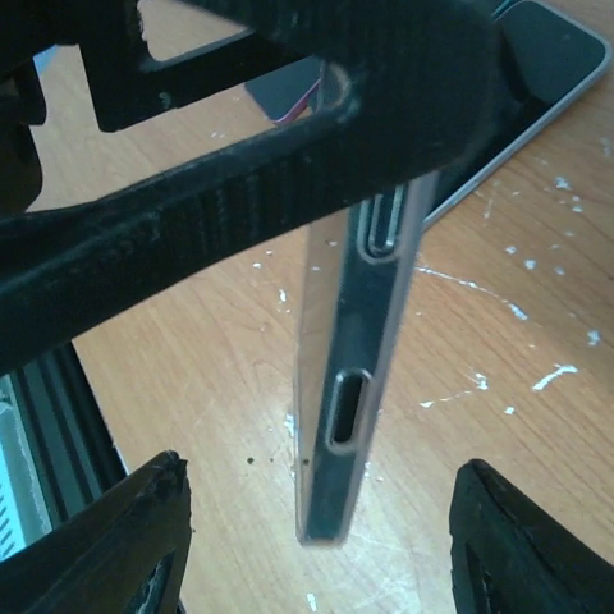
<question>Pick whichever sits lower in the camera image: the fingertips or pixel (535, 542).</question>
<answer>pixel (535, 542)</answer>
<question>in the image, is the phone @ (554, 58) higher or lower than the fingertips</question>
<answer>higher</answer>
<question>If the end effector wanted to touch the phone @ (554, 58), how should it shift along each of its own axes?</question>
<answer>right: 0.118 m, up: 0.067 m, forward: 0.217 m</answer>
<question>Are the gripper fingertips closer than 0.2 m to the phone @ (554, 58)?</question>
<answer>no</answer>
